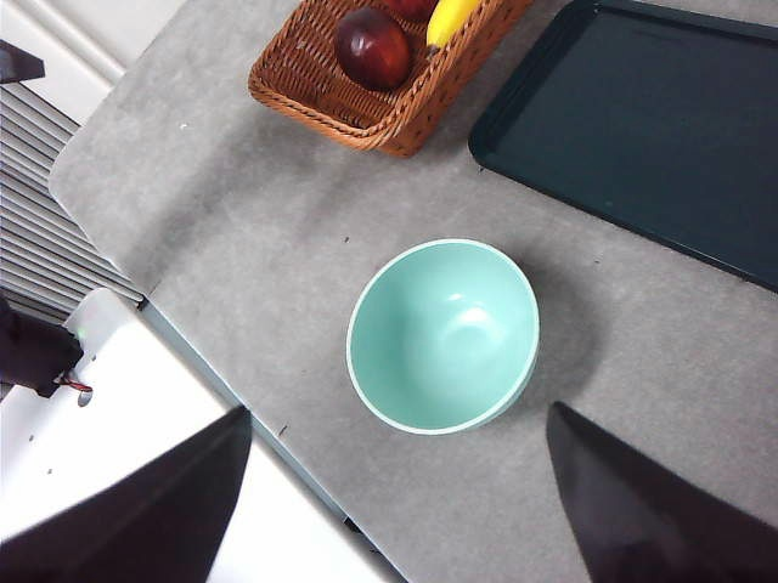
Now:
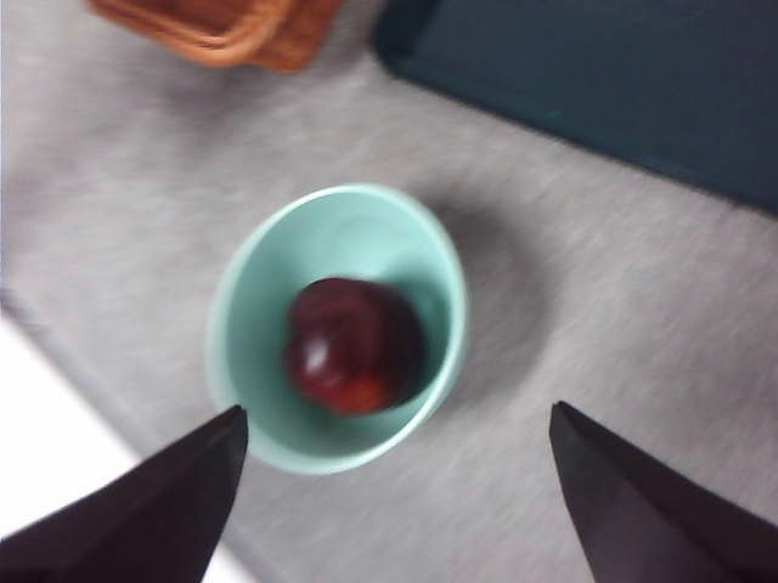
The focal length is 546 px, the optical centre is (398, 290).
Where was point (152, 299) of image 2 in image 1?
[277, 317]
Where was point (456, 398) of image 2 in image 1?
[523, 405]
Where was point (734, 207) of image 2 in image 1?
[744, 280]
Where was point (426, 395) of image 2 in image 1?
[500, 400]
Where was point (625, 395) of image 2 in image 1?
[655, 410]
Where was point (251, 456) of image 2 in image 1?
[352, 442]
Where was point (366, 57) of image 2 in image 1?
[462, 151]
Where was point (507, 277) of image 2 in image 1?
[567, 318]
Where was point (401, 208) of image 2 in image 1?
[495, 259]
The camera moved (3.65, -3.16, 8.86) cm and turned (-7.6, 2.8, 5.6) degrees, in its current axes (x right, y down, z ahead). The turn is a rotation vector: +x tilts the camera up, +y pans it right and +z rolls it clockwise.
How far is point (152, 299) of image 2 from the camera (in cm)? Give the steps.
Same point in image 1: (277, 317)
Lens distortion: small
Without the rotation = (277, 317) rotated by (7.6, -2.8, -5.6) degrees = (248, 258)
Parallax in x = 248 − 152 = 96 px
Pixels from centre = 248 − 398 = -150 px
Depth = (focal length × move right − pixels from centre × move ahead) ÷ parallax = (546 × 3.65 − (-150) × 8.86) ÷ 96 = (1992.9 − (-1329)) ÷ 96 = 3321.9 ÷ 96 = 34.6 cm
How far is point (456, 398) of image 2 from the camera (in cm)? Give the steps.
Same point in image 1: (523, 405)
Lens distortion: small
Without the rotation = (523, 405) rotated by (7.6, -2.8, -5.6) degrees = (500, 319)
Parallax in y = 319 − 398 = -79 px
Pixels from centre = 319 − 290 = 29 px
Depth = (focal length × move down − pixels from centre × move ahead) ÷ parallax = (546 × (-3.16) − 29 × 8.86) ÷ (-79) = (-1725.36 − 256.94) ÷ (-79) = -1982.3 ÷ (-79) = 25.1 cm
